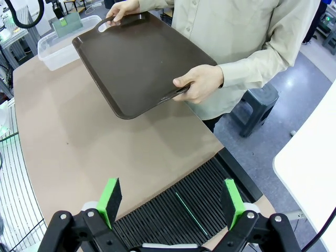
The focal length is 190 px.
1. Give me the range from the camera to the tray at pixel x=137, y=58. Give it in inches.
Estimated at 19 in.
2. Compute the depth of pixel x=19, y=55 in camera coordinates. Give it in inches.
The camera is 65 in from pixel x=19, y=55.
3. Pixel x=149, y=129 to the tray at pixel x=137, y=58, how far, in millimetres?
Best guess: 223 mm.
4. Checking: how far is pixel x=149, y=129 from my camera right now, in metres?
I'd estimate 0.59 m.
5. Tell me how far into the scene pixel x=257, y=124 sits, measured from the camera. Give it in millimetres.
Its depth is about 1427 mm.
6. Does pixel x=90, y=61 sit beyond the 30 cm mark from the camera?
yes
